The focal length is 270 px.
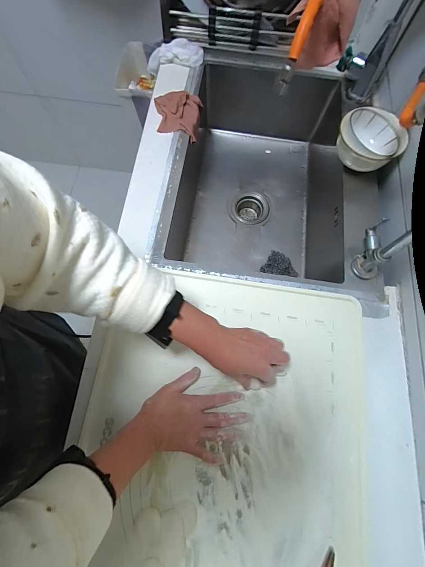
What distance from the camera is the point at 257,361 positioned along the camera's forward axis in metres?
0.38

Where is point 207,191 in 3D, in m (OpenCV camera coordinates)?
(-0.014, -0.270, 0.800)

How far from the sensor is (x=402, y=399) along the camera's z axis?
0.46m

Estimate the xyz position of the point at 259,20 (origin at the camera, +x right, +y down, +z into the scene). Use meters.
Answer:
(0.105, -0.592, 0.613)

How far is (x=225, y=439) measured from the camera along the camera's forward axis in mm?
427

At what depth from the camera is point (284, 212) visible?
788 mm

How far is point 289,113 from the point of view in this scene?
0.79 metres

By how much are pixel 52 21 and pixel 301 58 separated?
89.5 cm

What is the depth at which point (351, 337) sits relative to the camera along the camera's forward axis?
48.7cm

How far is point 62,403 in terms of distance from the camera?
0.45m

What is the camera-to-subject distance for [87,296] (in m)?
0.30

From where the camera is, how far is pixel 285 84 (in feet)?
1.37

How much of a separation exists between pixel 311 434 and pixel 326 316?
0.20 m

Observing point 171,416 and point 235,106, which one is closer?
point 171,416

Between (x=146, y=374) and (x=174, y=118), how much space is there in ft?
1.83

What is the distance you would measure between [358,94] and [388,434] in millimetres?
726

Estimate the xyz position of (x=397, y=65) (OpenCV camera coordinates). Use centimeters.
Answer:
(42.3, -49.7, 62.1)

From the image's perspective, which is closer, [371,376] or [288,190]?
[371,376]

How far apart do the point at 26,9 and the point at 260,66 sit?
76.2cm

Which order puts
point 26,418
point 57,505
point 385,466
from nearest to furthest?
point 57,505
point 26,418
point 385,466

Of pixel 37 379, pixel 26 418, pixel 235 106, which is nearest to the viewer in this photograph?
pixel 26 418

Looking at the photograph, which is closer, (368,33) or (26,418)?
(26,418)

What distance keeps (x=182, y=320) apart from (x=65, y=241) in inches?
6.24
